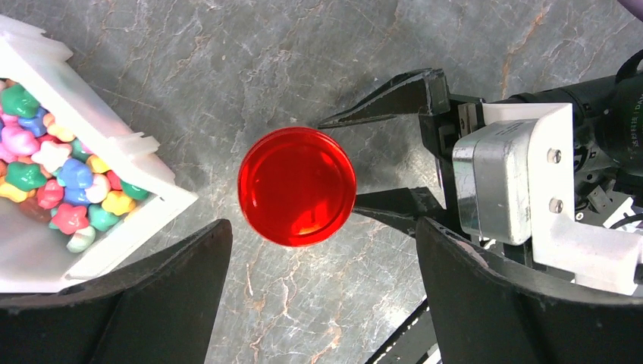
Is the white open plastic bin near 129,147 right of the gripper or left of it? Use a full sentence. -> To bring the tool in line with the white open plastic bin near 129,147, nudge it left.
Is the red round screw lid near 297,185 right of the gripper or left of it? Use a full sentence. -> To bring the tool in line with the red round screw lid near 297,185, nudge it left.
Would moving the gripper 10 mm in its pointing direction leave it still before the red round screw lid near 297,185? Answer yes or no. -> yes
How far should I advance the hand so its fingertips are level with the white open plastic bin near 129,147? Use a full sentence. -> To be level with the white open plastic bin near 129,147, the gripper must still advance 73 mm.
